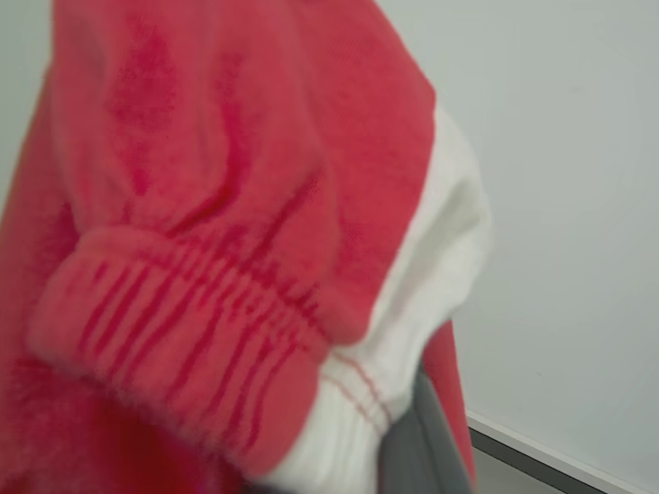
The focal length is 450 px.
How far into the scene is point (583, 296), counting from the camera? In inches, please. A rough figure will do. The camera is 23 in from point (583, 296).
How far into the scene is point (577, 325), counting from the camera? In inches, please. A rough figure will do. The camera is 24 in from point (577, 325).
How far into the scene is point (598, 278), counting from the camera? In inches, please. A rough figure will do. The camera is 22 in from point (598, 278).
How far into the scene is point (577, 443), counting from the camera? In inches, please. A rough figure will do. The camera is 25 in from point (577, 443).
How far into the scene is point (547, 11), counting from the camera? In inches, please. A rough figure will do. The camera is 21 in from point (547, 11).
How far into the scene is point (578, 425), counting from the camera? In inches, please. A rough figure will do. The camera is 25 in from point (578, 425).
